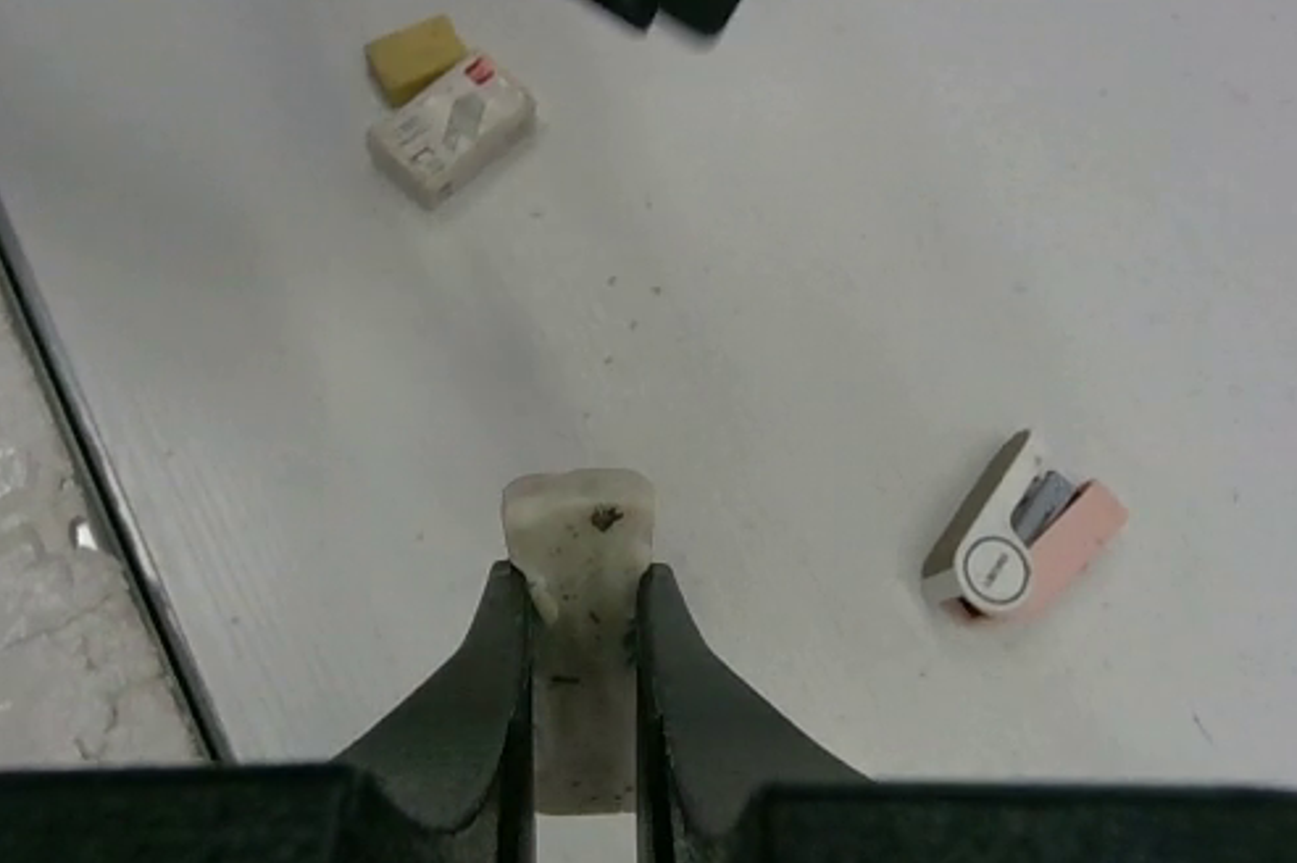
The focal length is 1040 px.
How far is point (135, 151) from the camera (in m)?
0.36
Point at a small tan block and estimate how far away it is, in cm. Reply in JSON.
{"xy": [409, 56], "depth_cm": 36.7}
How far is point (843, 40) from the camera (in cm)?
40.0
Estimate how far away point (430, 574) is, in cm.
32.5
